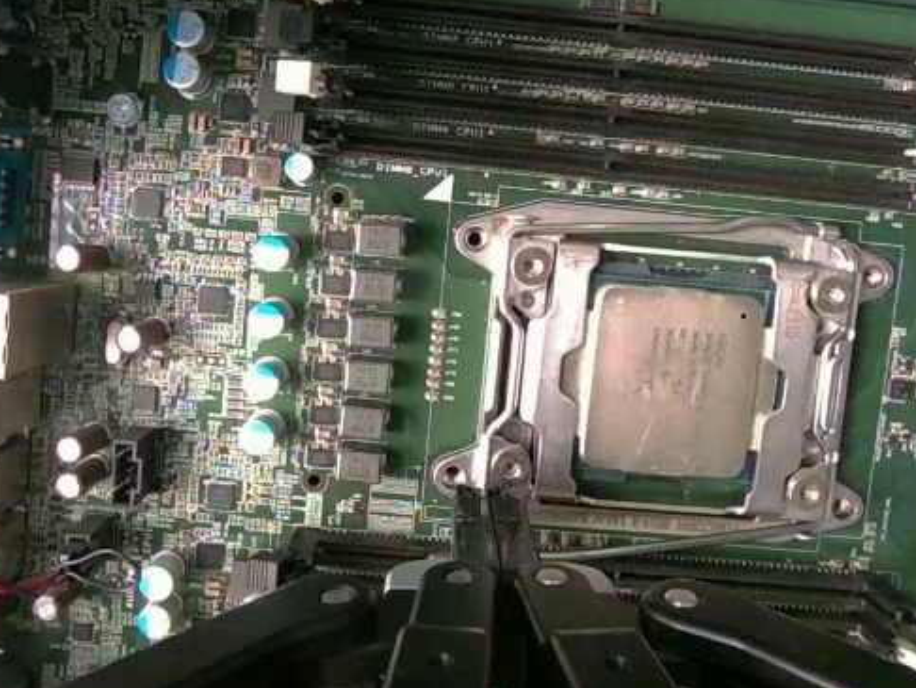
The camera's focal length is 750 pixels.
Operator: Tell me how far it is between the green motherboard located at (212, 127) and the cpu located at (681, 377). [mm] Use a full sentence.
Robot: The segment joining the green motherboard located at (212, 127) and the cpu located at (681, 377) has a length of 122 mm.
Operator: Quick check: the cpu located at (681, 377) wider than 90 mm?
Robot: No.
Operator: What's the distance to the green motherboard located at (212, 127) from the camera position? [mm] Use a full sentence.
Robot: The image puts the green motherboard located at (212, 127) at a depth of 171 mm.
